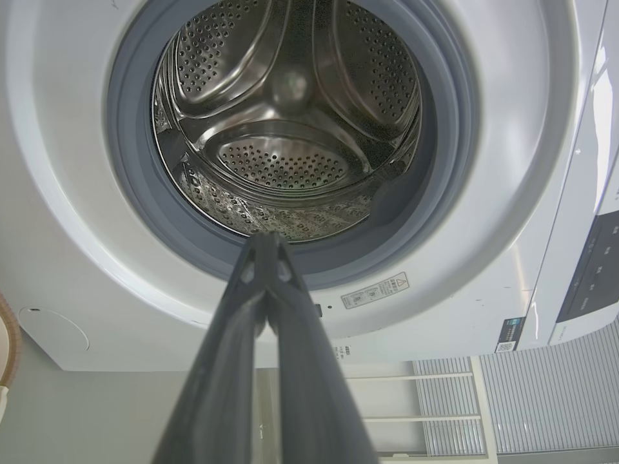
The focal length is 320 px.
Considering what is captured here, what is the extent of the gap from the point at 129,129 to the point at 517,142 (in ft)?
1.17

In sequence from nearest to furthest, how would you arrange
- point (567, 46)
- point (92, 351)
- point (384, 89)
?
point (567, 46), point (92, 351), point (384, 89)

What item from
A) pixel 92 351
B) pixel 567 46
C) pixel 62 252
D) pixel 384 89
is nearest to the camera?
pixel 567 46

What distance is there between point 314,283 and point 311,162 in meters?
0.39

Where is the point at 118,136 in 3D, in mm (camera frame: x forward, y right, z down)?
(288, -186, -94)

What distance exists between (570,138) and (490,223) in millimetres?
98

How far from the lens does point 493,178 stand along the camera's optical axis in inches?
12.47

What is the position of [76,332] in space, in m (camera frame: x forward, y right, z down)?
(0.435, -0.346, 0.151)

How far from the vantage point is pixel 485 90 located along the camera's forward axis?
0.27 metres

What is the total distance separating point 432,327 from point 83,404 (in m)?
0.64

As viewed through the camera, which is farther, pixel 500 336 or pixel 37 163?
pixel 500 336

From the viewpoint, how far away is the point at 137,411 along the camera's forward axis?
0.71m

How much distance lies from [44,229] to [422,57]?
0.42m

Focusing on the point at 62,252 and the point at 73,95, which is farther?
the point at 62,252

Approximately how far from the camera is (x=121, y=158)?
298 mm

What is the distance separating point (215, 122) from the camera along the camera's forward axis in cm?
65.4

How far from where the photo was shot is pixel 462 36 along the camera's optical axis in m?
0.25

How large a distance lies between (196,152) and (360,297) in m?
0.49

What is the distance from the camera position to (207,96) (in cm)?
62.3

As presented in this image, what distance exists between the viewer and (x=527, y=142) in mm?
295

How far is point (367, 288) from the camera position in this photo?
15.83 inches

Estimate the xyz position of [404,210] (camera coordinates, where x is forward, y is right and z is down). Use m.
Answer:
(0.355, 0.100, -0.023)
